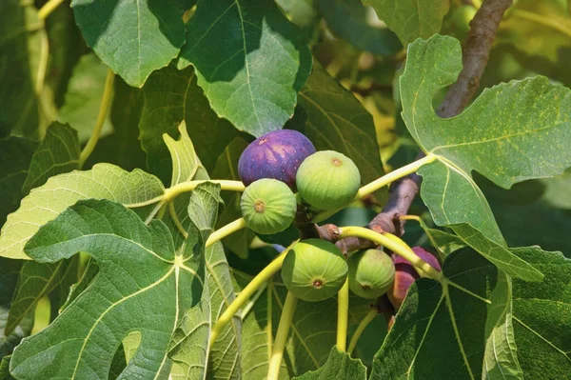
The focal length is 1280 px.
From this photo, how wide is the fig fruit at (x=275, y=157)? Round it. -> Maybe 0.05 m.
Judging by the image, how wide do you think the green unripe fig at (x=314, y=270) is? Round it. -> Approximately 0.04 m.
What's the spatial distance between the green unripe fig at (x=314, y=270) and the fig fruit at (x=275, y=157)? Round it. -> roughly 0.08 m
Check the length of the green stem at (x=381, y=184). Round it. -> It's about 0.09 m long.
